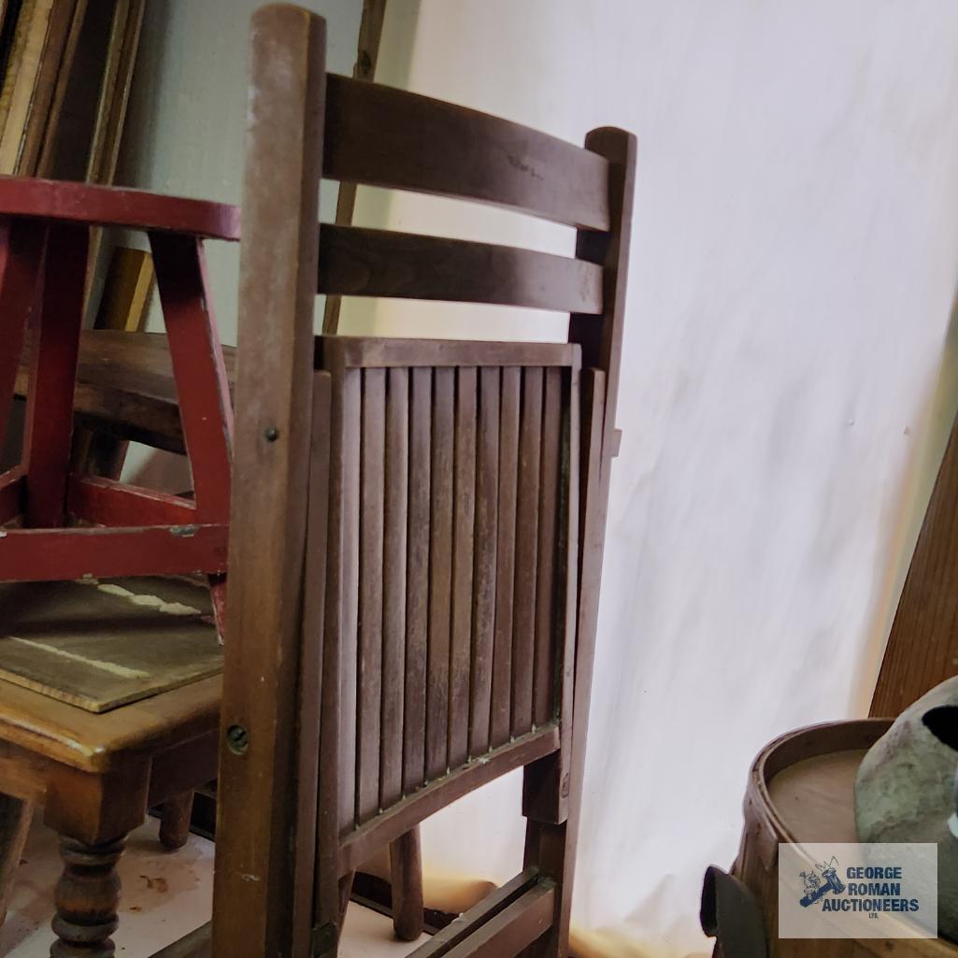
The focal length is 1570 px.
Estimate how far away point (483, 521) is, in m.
1.367
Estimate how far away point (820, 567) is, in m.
1.925
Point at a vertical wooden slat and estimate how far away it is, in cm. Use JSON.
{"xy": [350, 599], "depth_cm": 121.9}
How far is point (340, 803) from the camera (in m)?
1.229
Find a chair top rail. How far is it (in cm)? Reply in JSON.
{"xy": [458, 154], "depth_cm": 122.8}
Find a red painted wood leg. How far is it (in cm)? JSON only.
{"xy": [55, 377], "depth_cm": 147.3}
